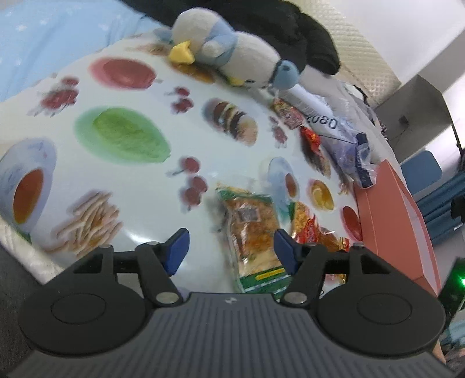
Question: I need to know: is the white tube at (314, 111) nearer the camera than the green-edged packet at (251, 232) is?
Answer: No

Question: the spot at (304, 112) further from lens than the spot at (213, 155)
Answer: Yes

Question: What's the distance to the spot at (200, 60) from the camera position?
Answer: About 13.5 inches

Question: What's the camera's distance to the spot at (145, 64)?
Answer: About 11.3 inches

